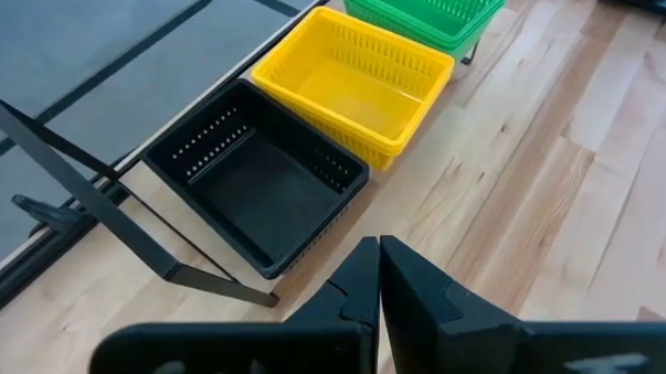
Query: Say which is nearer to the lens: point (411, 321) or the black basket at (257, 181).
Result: point (411, 321)
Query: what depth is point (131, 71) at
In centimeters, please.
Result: 175.4 centimeters
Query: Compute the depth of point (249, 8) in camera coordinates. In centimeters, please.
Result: 194.5 centimeters
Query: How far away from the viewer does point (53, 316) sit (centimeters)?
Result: 34.7 centimeters
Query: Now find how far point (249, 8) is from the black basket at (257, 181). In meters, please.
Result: 1.901 meters
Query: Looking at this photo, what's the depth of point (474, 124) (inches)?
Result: 17.0 inches
